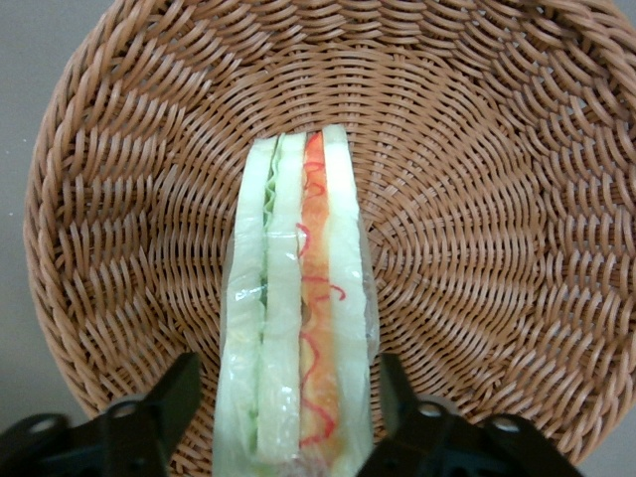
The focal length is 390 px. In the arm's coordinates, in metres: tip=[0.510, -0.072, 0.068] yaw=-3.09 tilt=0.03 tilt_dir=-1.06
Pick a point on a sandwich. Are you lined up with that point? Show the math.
Sandwich: pixel (299, 318)
Going straight down, the gripper lands at: (292, 367)
Error right in the picture ≈ 0.006 m
Error up in the picture ≈ 0.032 m
Picture right, in the arm's axes = (cos(yaw), sin(yaw)) = (cos(-3.09), sin(-3.09)) = (-0.999, -0.052)
Picture up, in the arm's axes = (-sin(yaw), cos(yaw)) = (0.052, -0.999)
Move = error right × picture right + error up × picture up = 0.006 × (-0.999, -0.052) + 0.032 × (0.052, -0.999) = (-0.004, -0.032) m
New position = tip + move = (0.510, -0.072) + (-0.004, -0.032) = (0.506, -0.104) m
Distance to move = √((-0.004)² + (-0.032)²) = 0.032 m
Lined up (within 0.02 m)? 0.032 ≥ 0.02, so no
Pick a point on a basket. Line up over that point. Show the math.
Basket: pixel (497, 199)
Going straight down, the gripper lands at: (292, 367)
Error right in the picture ≈ 0.106 m
Error up in the picture ≈ 0.069 m
Picture right, in the arm's axes = (cos(yaw), sin(yaw)) = (cos(-3.09), sin(-3.09)) = (-0.999, -0.052)
Picture up, in the arm's axes = (-sin(yaw), cos(yaw)) = (0.052, -0.999)
Move = error right × picture right + error up × picture up = 0.106 × (-0.999, -0.052) + 0.069 × (0.052, -0.999) = (-0.102, -0.074) m
New position = tip + move = (0.510, -0.072) + (-0.102, -0.074) = (0.408, -0.146) m
Distance to move = √((-0.102)² + (-0.074)²) = 0.126 m
Lined up already (within 0.02 m)? 0.126 ≥ 0.02, so no
